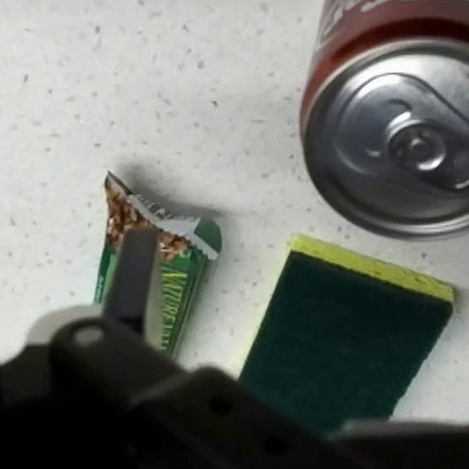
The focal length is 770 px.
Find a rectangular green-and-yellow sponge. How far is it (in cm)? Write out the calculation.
Position in the image: (360, 311)
Edge pixels: (267, 312), (417, 370)
Span in pixels = sqrt((417 - 267)^2 + (370 - 312)^2) = 161 px
Actual span: about 7.0 cm
Depth = focal length * actual span / span in pixels = 770 * 7.0 / 161 = 33.5 cm
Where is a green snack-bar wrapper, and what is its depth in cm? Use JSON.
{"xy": [190, 247], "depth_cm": 31.6}
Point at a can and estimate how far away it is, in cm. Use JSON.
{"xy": [421, 104], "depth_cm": 16.5}
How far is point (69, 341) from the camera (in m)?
0.114
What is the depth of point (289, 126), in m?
0.300
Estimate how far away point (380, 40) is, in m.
0.165
